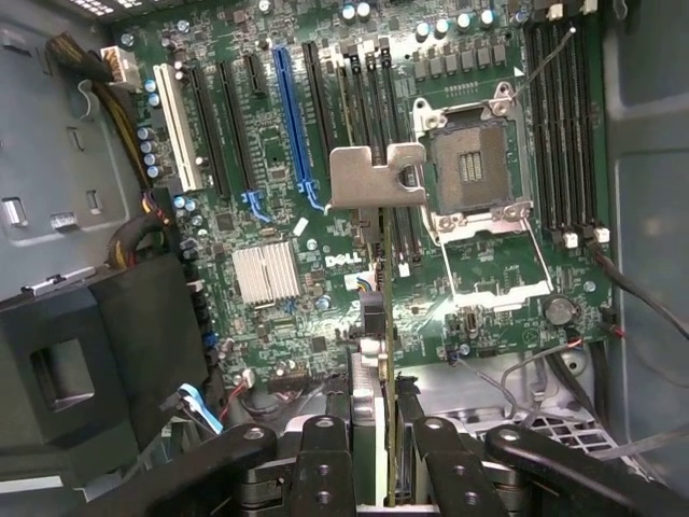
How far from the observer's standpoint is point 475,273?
1.025 ft

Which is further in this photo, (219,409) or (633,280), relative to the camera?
(219,409)

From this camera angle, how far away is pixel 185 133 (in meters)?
0.297

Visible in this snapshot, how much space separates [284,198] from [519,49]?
0.616ft

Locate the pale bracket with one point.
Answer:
[371, 178]

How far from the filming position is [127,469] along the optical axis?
0.253 meters

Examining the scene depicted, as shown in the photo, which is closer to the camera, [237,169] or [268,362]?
[237,169]

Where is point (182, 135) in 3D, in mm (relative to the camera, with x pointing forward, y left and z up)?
(293, 112, 89)

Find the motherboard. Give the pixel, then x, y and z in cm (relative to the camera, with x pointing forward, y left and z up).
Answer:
[270,270], at (31.4, 5.4, -0.5)

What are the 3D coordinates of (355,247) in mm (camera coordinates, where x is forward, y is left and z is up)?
(315, -9, 12)

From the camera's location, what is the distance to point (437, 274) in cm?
31.5

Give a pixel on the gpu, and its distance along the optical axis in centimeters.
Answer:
(371, 367), 14.8 centimeters

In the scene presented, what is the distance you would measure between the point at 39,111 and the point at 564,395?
16.35 inches

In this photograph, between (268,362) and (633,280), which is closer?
(633,280)

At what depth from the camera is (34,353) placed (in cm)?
19.6

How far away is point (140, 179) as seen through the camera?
12.22 inches

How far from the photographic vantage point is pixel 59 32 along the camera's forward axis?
0.831 feet

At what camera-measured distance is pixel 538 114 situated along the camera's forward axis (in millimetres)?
283

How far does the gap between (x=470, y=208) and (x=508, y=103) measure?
7.3 cm

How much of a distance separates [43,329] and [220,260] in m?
0.140
